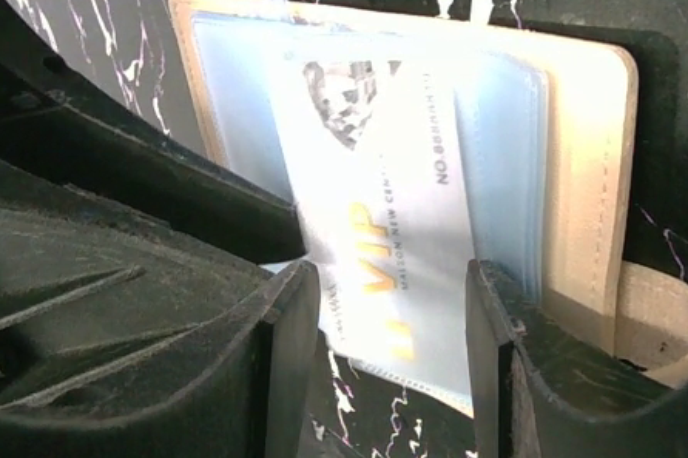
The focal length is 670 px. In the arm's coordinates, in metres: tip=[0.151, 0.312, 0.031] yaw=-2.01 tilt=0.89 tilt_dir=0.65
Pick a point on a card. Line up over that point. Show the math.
Card: pixel (386, 191)
Spot straight below the gripper: (427, 255)
Offset right in the image ≈ -0.013 m
Offset up in the image ≈ 0.013 m
Image right, in the arm's axes = (cos(yaw), sin(yaw)) = (cos(-2.01), sin(-2.01)) = (-0.425, -0.905)
Image up, in the arm's axes = (-sin(yaw), cos(yaw)) = (0.905, -0.425)
Move = offset right × image right + offset up × image up = -0.013 × (-0.425, -0.905) + 0.013 × (0.905, -0.425) = (0.017, 0.006) m
Goal = tip + move = (0.151, 0.312) + (0.017, 0.006) = (0.168, 0.318) m
Length of the move = √(0.017² + 0.006²) = 0.018 m
Lined up before the move (within 0.02 m)? 0.018 < 0.02, so yes
